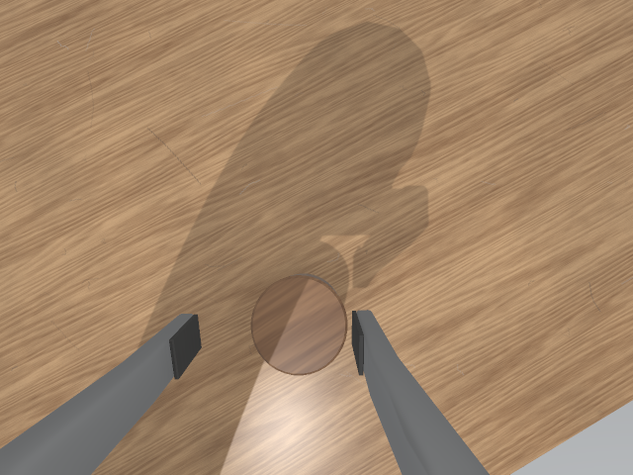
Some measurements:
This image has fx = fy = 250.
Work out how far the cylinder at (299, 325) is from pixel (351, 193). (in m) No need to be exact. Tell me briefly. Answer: About 0.08 metres apart.
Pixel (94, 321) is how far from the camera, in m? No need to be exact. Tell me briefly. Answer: Somewhere near 0.15 metres.
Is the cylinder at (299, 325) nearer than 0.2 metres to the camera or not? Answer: Yep
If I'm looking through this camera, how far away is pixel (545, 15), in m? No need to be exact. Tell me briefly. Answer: Approximately 0.17 metres.
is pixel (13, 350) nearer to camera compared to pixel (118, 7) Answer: Yep
